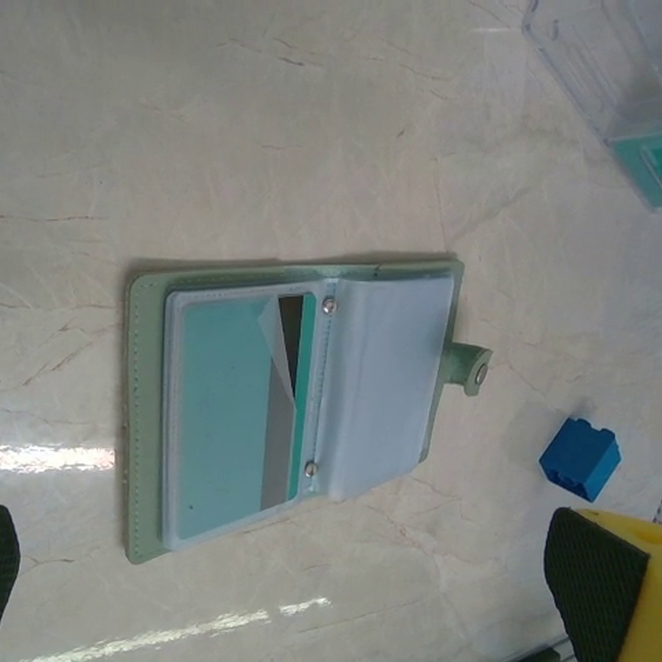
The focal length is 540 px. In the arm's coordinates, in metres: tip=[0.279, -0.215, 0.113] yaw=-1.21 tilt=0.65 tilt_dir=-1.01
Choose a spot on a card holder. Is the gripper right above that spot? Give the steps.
Card holder: at (139, 414)
Spot straight below the gripper: (90, 368)
Gap right in the image ≈ 0.013 m
Gap up in the image ≈ -0.018 m
Image right, in the arm's axes = (cos(yaw), sin(yaw)) = (cos(-1.21), sin(-1.21)) = (0.353, -0.936)
Image up, in the arm's axes = (-sin(yaw), cos(yaw)) = (0.936, 0.353)
Move = gap right · image right + gap up · image up = 0.013 · (0.353, -0.936) + (-0.018) · (0.936, 0.353) = (-0.012, -0.019) m
New position = tip + move = (0.279, -0.215) + (-0.012, -0.019) = (0.267, -0.234) m
Length of the move = √((-0.012)² + (-0.019)²) = 0.022 m
Lined up (within 0.02 m)? 0.022 ≥ 0.02, so no
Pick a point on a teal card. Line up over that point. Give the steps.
Teal card: at (218, 414)
Spot straight below the gripper: (90, 368)
Gap right in the image ≈ 0.038 m
Gap up in the image ≈ -0.024 m
Image right, in the arm's axes = (cos(yaw), sin(yaw)) = (cos(-1.21), sin(-1.21)) = (0.353, -0.936)
Image up, in the arm's axes = (-sin(yaw), cos(yaw)) = (0.936, 0.353)
Move = gap right · image right + gap up · image up = 0.038 · (0.353, -0.936) + (-0.024) · (0.936, 0.353) = (-0.009, -0.044) m
New position = tip + move = (0.279, -0.215) + (-0.009, -0.044) = (0.270, -0.259) m
Length of the move = √((-0.009)² + (-0.044)²) = 0.045 m
Lined up before the move (within 0.02 m)? 0.045 ≥ 0.02, so no
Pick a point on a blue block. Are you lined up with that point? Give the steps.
Blue block: at (581, 458)
Spot straight below the gripper: (90, 368)
Gap right in the image ≈ 0.298 m
Gap up in the image ≈ -0.133 m
Image right, in the arm's axes = (cos(yaw), sin(yaw)) = (cos(-1.21), sin(-1.21)) = (0.353, -0.936)
Image up, in the arm's axes = (-sin(yaw), cos(yaw)) = (0.936, 0.353)
Move = gap right · image right + gap up · image up = 0.298 · (0.353, -0.936) + (-0.133) · (0.936, 0.353) = (-0.019, -0.326) m
New position = tip + move = (0.279, -0.215) + (-0.019, -0.326) = (0.260, -0.541) m
Length of the move = √((-0.019)² + (-0.326)²) = 0.327 m
Lined up (within 0.02 m)? 0.327 ≥ 0.02, so no
